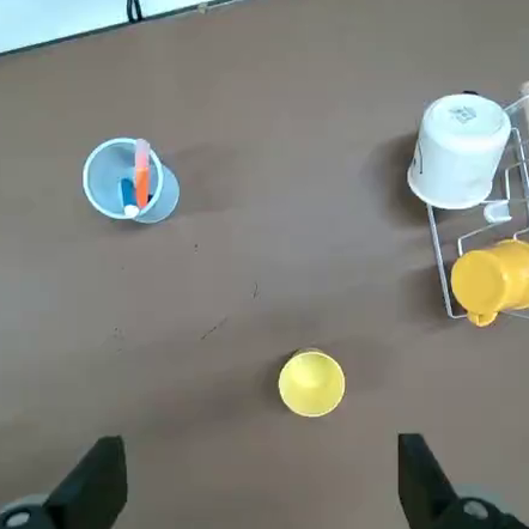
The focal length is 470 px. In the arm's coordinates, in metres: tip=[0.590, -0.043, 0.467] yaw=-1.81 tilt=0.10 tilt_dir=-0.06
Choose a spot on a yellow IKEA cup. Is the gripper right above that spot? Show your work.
Yellow IKEA cup: at (311, 379)
Going straight down, the gripper lands at: (292, 309)
Offset right in the picture ≈ 0.025 m
Offset up in the picture ≈ -0.085 m
Picture right, in the arm's axes = (cos(yaw), sin(yaw)) = (cos(-1.81), sin(-1.81)) = (-0.237, -0.972)
Picture up, in the arm's axes = (-sin(yaw), cos(yaw)) = (0.972, -0.237)
Move = offset right × picture right + offset up × picture up = 0.025 × (-0.237, -0.972) + (-0.085) × (0.972, -0.237) = (-0.089, -0.004) m
New position = tip + move = (0.590, -0.043) + (-0.089, -0.004) = (0.501, -0.047) m
Length of the move = √((-0.089)² + (-0.004)²) = 0.089 m
Lined up (within 0.02 m)? 0.089 ≥ 0.02, so no
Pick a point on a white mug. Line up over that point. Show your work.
White mug: at (463, 135)
Going straight down, the gripper lands at: (292, 309)
Offset right in the picture ≈ 0.169 m
Offset up in the picture ≈ 0.183 m
Picture right, in the arm's axes = (cos(yaw), sin(yaw)) = (cos(-1.81), sin(-1.81)) = (-0.237, -0.972)
Picture up, in the arm's axes = (-sin(yaw), cos(yaw)) = (0.972, -0.237)
Move = offset right × picture right + offset up × picture up = 0.169 × (-0.237, -0.972) + 0.183 × (0.972, -0.237) = (0.138, -0.208) m
New position = tip + move = (0.590, -0.043) + (0.138, -0.208) = (0.728, -0.251) m
Length of the move = √(0.138² + (-0.208)²) = 0.250 m
Lined up already (within 0.02 m)? 0.250 ≥ 0.02, so no
